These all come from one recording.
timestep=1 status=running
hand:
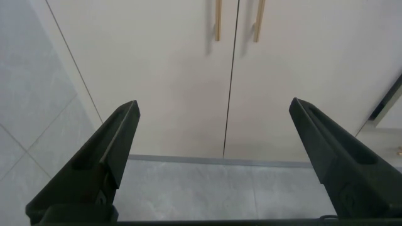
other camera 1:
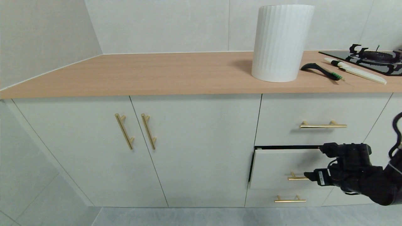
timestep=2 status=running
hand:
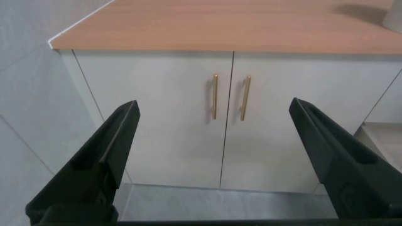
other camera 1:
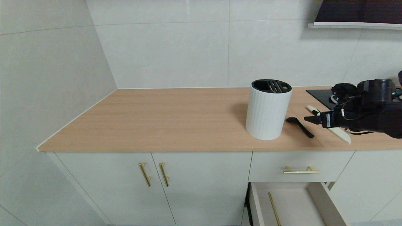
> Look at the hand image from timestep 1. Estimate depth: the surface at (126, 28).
approx. 0.425 m
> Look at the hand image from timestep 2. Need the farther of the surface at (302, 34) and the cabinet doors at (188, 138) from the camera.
the cabinet doors at (188, 138)
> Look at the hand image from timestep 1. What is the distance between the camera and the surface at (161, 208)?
approx. 0.715 m
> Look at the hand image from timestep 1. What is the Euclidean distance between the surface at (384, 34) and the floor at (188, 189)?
approx. 0.701 m
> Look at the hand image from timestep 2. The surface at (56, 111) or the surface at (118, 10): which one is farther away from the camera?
the surface at (118, 10)
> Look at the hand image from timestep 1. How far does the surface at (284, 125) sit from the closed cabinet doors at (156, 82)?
approx. 0.378 m
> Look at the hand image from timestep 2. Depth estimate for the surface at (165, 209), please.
approx. 0.932 m
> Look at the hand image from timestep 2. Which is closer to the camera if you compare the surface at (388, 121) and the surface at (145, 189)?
the surface at (388, 121)
